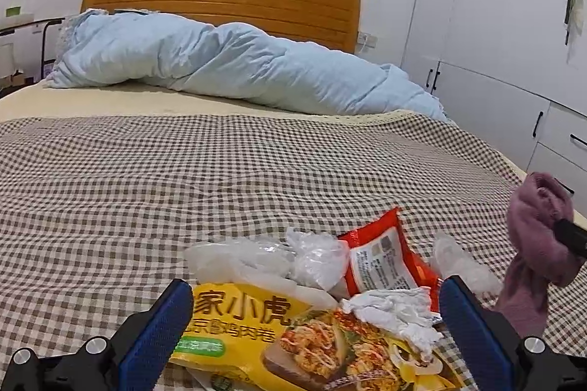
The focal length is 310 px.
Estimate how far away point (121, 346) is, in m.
0.07
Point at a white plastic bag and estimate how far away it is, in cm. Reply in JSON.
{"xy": [322, 257], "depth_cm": 23.0}
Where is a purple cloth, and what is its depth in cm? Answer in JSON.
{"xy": [542, 261], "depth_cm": 17.2}
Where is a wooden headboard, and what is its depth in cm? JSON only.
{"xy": [297, 9], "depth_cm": 163.0}
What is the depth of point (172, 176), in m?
0.39
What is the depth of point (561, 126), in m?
0.96
